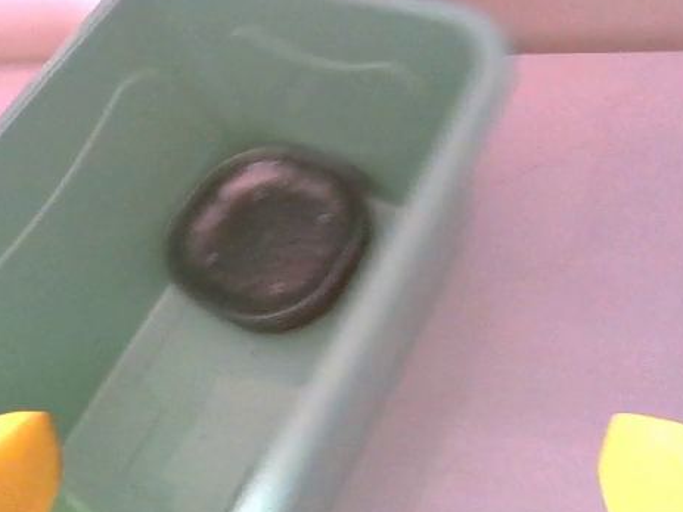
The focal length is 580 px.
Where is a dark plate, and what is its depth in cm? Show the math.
Pixel: (270, 236)
Opposite edges: (228, 317), (311, 151)
Apparent size = sqrt((311 - 228)**2 + (317 - 151)**2) = 186 px
Actual size ~ 14.2 cm
Distance from the camera = focal length * actual size / apparent size = 580 * 14.2 / 186 = 44.3 cm
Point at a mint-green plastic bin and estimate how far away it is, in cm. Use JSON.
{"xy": [214, 436], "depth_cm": 41.1}
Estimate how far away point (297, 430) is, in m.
0.210
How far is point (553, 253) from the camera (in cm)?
41.4
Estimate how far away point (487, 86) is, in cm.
26.6
